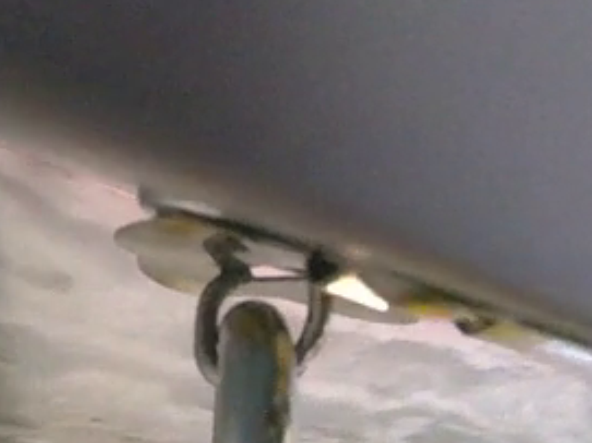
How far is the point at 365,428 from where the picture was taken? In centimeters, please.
That's 11.7 centimeters.
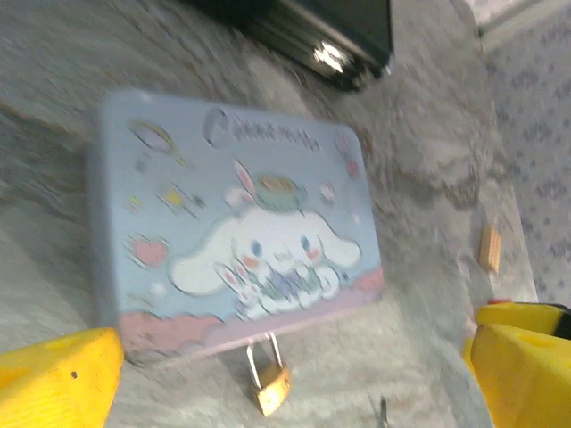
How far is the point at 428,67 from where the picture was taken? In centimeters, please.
That's 52.2 centimeters.
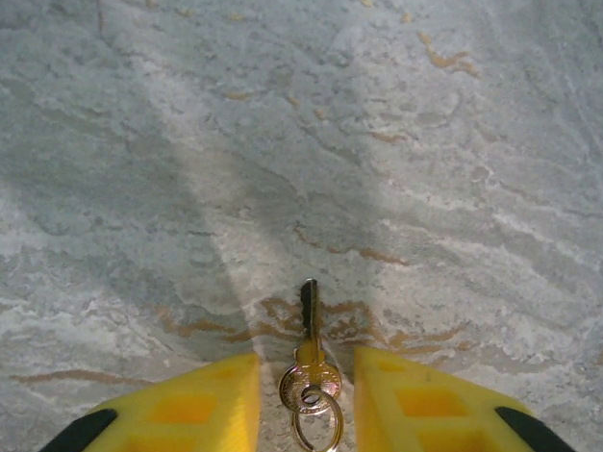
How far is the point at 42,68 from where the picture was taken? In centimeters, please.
That's 8.3 centimeters.
